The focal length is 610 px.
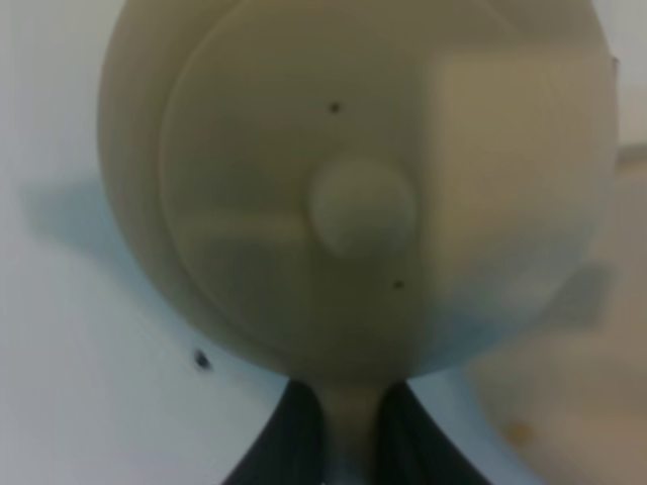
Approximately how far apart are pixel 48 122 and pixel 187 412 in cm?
11.6

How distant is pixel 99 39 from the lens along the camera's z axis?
0.639 feet

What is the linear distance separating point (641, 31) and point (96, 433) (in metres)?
0.235

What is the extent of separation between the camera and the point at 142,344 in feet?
0.748

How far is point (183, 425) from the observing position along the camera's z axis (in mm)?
238

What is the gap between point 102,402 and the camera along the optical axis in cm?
24.1

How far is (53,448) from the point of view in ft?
0.834

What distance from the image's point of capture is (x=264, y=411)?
0.733 feet

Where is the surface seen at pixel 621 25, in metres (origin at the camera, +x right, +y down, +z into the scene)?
(0.083, -0.059, 0.172)

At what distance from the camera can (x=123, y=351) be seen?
0.231 metres

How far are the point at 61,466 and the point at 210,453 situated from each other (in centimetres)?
6.8

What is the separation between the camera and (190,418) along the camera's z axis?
236 mm

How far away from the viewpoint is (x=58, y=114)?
0.207 metres

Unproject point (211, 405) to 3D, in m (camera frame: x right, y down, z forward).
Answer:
(-0.041, 0.062, 0.231)

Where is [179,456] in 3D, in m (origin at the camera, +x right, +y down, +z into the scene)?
(-0.056, 0.084, 0.242)
